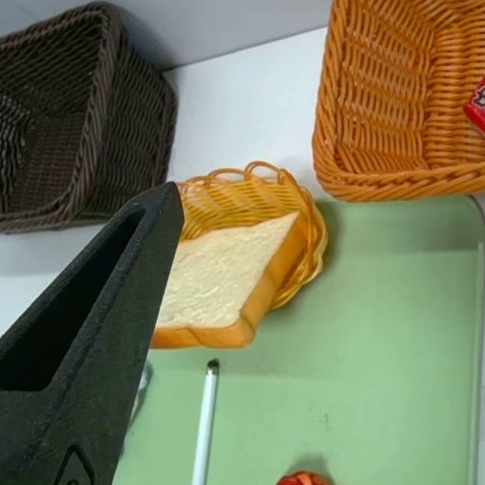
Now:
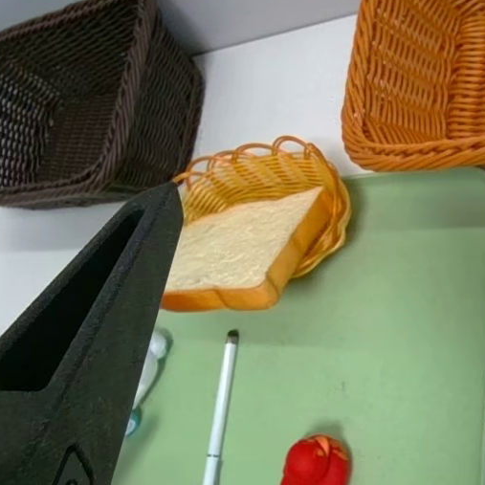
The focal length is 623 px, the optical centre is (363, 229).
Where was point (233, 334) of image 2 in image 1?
[214, 364]
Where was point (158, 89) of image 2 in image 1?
[127, 111]
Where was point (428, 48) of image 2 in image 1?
[401, 64]
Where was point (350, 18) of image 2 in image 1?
[322, 33]
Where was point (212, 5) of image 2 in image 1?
[180, 21]
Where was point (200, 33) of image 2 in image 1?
[170, 48]
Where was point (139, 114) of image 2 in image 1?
[107, 139]
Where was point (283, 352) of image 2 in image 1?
[264, 383]
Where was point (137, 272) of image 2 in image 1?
on the gripper
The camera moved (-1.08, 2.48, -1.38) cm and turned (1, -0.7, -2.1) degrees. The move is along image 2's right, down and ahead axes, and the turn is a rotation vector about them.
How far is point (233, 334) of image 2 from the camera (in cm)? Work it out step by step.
Match in image 1: (214, 364)
Lens distortion: small
Corrected for the turn = (214, 364) rotated by (-1, 0.7, 2.1) degrees = (216, 370)
Parallax in y = 370 - 334 = 36 px
Pixels from centre = 370 - 229 = 141 px
Depth = (focal length * move down - pixels from centre * move ahead) / parallax = (623 * 2.48 - 141 * (-1.38)) / 36 = (1545.04 - (-194.58)) / 36 = 1739.62 / 36 = 48.3 cm
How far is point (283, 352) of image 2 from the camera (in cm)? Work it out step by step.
Match in image 1: (264, 383)
Lens distortion: small
Corrected for the turn = (264, 383) rotated by (-1, 0.7, 2.1) degrees = (266, 391)
Parallax in y = 391 - 352 = 39 px
Pixels from centre = 391 - 229 = 162 px
Depth = (focal length * move down - pixels from centre * move ahead) / parallax = (623 * 2.48 - 162 * (-1.38)) / 39 = (1545.04 - (-223.56)) / 39 = 1768.6 / 39 = 45.3 cm
